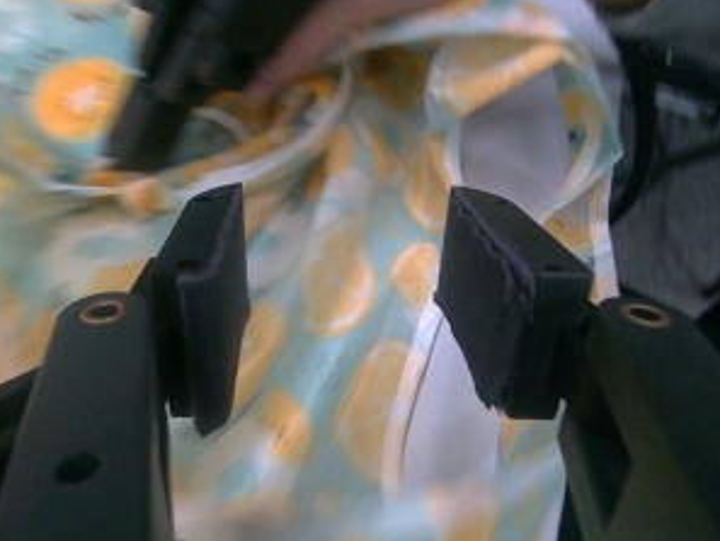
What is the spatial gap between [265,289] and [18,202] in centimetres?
10.8

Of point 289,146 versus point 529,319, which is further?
point 289,146

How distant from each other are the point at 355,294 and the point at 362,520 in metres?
0.08

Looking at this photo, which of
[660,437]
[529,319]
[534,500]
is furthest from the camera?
[534,500]

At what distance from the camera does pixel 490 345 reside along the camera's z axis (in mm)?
96

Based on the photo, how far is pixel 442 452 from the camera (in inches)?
7.61

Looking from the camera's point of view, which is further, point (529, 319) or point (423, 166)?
point (423, 166)

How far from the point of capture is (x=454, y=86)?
0.726 ft

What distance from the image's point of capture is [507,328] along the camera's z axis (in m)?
0.09

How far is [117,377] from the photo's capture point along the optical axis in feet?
0.20

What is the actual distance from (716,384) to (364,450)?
0.14 metres

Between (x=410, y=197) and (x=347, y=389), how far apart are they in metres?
0.09

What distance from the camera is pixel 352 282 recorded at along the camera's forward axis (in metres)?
0.21

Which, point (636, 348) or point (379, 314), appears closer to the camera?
point (636, 348)

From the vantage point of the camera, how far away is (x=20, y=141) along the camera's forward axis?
0.21 m

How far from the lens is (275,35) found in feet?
0.61

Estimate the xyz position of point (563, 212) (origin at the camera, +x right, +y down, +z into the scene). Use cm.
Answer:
(8.7, -2.5, 23.7)

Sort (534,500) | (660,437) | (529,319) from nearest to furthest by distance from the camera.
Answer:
(660,437) < (529,319) < (534,500)

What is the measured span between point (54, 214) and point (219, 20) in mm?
102

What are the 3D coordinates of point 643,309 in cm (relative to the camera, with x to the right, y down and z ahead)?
(4.2, 0.6, 8.3)

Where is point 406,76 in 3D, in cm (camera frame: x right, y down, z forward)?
(2.0, -8.7, 24.1)

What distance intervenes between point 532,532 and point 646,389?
0.456 feet

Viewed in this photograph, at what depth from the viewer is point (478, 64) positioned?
21.8 centimetres
